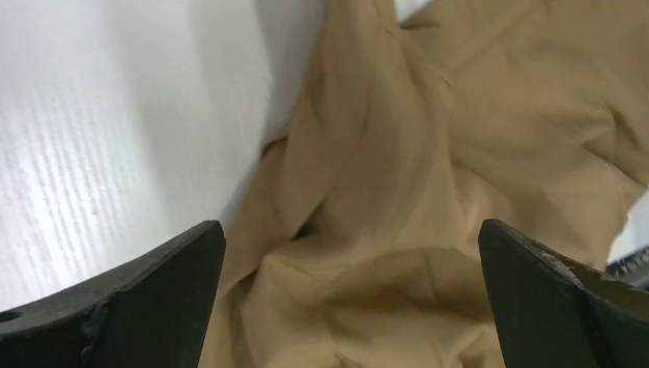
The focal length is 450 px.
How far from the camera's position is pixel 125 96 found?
23.5cm

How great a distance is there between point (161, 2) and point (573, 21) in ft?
0.816

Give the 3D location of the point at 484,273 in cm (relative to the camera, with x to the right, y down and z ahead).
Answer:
(5.0, 2.8, 13.8)

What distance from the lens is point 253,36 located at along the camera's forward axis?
25.1 centimetres

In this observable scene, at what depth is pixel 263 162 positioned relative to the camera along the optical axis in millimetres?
258

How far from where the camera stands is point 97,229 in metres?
0.242

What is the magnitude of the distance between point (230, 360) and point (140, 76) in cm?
16.1

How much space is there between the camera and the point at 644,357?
62 millimetres

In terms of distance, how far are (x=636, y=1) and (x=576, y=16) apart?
1.52 inches

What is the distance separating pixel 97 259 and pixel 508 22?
0.274 meters

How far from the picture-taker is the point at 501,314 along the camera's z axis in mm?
124

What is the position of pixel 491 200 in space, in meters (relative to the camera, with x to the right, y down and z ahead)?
(0.100, 0.010, 0.260)

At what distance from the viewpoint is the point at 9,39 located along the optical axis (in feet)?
0.706

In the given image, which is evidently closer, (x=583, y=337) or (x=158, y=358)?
(x=583, y=337)

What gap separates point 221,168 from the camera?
257 mm

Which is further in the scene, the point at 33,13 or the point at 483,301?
the point at 483,301

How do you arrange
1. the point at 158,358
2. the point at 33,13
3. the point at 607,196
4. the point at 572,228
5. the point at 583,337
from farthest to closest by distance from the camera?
the point at 607,196 → the point at 572,228 → the point at 33,13 → the point at 158,358 → the point at 583,337

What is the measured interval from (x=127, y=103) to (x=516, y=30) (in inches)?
9.15

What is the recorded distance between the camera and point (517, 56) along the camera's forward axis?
0.910 feet

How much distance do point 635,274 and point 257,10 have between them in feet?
1.337

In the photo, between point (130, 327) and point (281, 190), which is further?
point (281, 190)

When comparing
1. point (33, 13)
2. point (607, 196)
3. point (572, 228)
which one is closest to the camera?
point (33, 13)

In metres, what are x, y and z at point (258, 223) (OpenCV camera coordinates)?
(-0.035, 0.021, 0.249)
